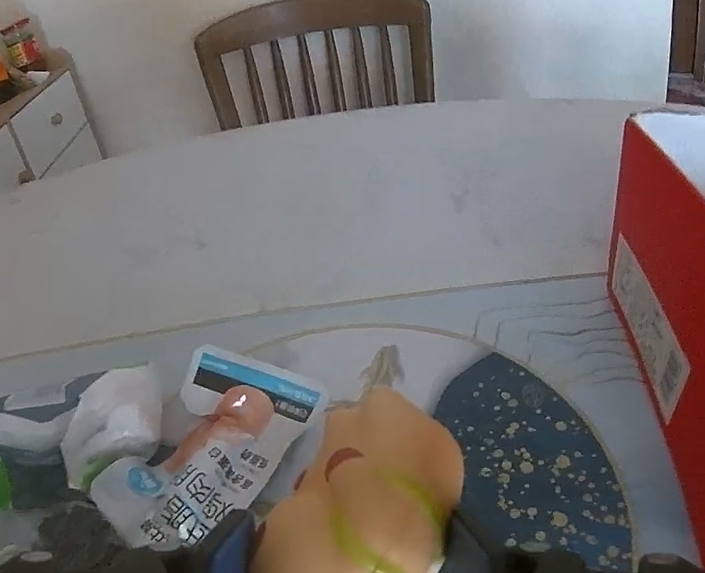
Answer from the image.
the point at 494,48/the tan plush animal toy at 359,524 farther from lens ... The point at 494,48.
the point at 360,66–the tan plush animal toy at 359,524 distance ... 1129 millimetres.
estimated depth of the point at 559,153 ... 458 millimetres.
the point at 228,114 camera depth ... 1145 millimetres.
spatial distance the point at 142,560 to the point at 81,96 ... 1296 millimetres.
